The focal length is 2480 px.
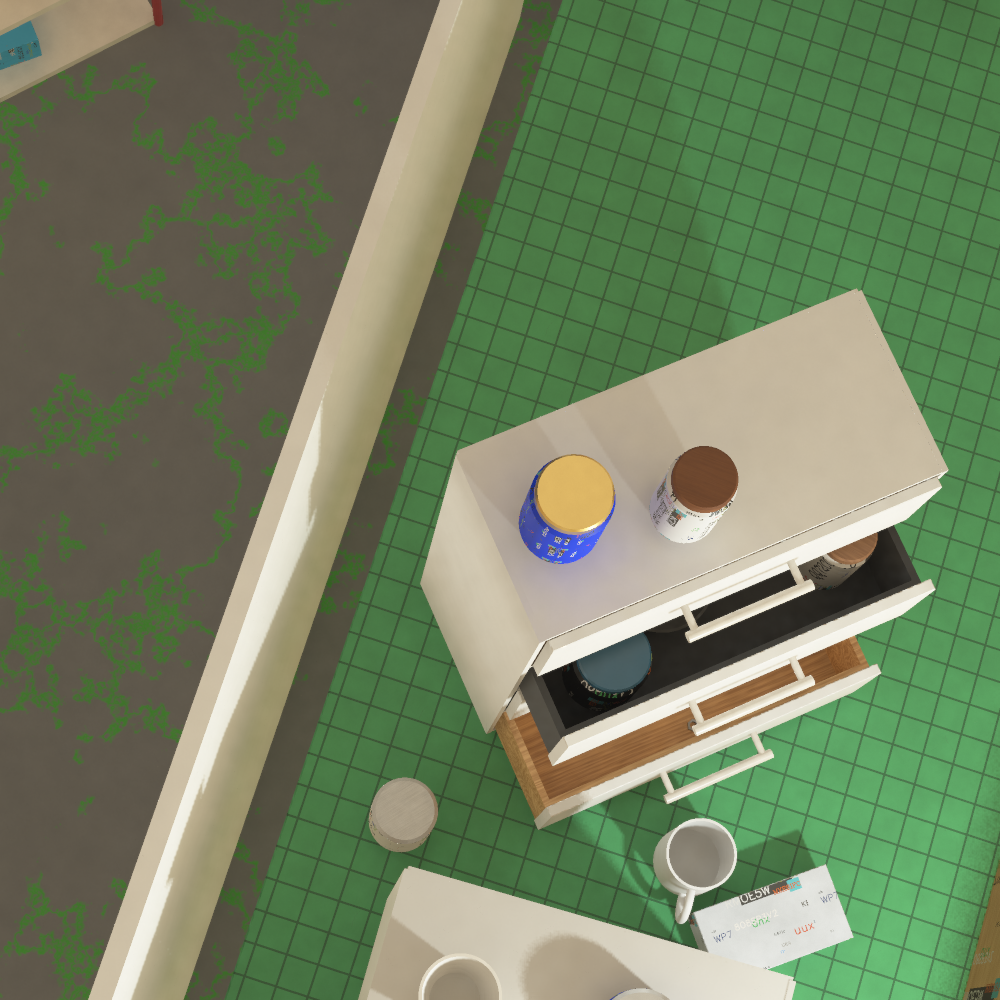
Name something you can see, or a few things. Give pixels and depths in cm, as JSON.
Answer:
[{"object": "jar", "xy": [609, 674], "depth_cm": 249.0}]

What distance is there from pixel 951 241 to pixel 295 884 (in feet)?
3.713

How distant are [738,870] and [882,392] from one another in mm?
741

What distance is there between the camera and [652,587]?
2325 mm

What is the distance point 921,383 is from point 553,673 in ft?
2.354

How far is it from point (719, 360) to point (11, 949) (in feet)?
5.295

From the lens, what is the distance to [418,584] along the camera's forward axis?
2.938 metres

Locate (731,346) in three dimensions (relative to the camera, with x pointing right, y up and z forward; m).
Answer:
(0.223, 0.148, 2.386)

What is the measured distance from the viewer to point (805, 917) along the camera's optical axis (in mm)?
2835

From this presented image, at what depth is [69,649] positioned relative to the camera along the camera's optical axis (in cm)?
358.8

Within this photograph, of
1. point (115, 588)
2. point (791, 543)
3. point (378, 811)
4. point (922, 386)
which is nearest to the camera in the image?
point (791, 543)

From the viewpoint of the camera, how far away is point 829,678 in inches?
111.32

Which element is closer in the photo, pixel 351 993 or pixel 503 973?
pixel 503 973

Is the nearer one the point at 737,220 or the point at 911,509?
the point at 911,509

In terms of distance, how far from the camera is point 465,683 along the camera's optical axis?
9.523ft

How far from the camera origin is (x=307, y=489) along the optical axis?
8.457ft

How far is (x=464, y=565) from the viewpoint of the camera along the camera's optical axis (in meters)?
2.554

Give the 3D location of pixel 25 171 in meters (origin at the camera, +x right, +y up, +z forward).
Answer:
(-0.716, 0.496, 3.747)
